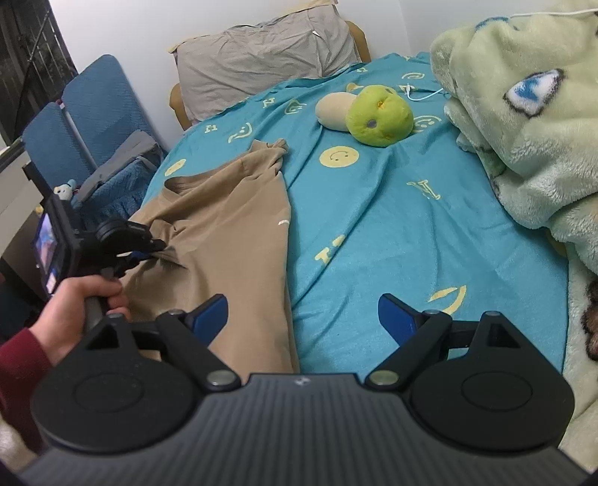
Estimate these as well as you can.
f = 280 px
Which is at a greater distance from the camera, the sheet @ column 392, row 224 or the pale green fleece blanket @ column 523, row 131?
The sheet
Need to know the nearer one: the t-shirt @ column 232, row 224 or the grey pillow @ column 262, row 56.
The t-shirt
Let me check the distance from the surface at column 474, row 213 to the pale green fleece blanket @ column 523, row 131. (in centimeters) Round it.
14 centimeters
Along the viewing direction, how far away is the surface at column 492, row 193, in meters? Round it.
0.30 meters
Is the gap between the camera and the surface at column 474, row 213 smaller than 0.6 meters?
Yes
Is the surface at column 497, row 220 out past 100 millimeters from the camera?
Yes
